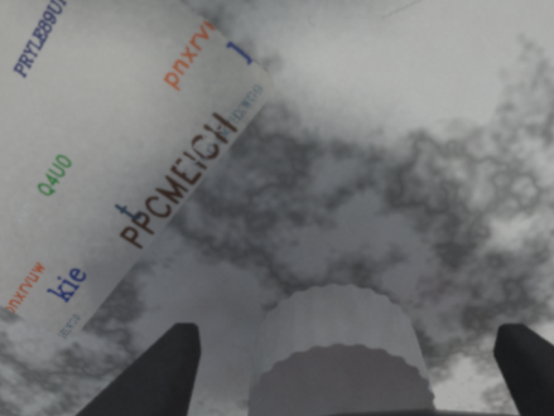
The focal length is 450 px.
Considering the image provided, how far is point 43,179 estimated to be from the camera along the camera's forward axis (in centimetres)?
9.6

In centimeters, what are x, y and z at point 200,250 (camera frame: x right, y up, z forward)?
(-1.8, -1.0, 10.4)

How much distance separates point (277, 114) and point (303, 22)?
18 mm

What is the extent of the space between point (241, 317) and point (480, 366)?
0.208ft

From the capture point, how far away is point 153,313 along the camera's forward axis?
0.114m

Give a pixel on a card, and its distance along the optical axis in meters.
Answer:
[59,116], 0.090 meters

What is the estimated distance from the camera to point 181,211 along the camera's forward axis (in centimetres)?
9.9

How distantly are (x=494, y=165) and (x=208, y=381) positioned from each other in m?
0.090

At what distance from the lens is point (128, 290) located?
0.111 meters

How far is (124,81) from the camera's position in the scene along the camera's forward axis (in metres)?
0.086

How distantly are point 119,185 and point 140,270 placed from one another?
2.2cm

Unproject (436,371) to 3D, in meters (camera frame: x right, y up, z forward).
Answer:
(0.042, -0.043, 0.119)

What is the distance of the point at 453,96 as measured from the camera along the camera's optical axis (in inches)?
3.32

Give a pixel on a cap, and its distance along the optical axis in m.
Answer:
(336, 358), 0.092 m

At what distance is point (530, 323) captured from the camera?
11.0cm

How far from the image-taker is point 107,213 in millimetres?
100
